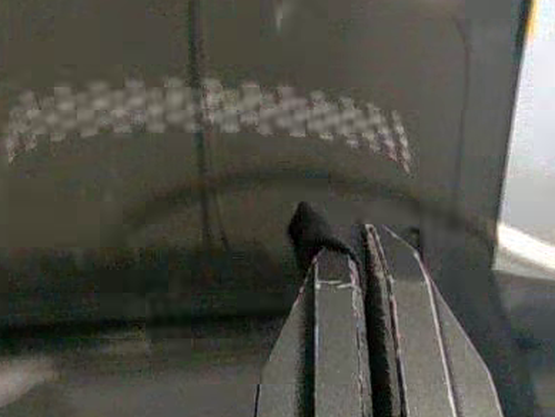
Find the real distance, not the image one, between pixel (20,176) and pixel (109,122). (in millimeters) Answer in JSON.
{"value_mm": 63}
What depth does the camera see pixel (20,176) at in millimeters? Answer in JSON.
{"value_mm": 360}
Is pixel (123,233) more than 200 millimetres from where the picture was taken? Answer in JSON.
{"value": true}
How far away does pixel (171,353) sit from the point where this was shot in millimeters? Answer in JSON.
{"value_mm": 400}
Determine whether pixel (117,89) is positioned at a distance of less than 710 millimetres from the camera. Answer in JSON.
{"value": true}
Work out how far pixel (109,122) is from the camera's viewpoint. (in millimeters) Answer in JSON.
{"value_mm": 362}
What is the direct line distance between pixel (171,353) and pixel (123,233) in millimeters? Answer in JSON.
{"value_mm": 88}
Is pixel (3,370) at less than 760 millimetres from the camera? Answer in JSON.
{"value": true}
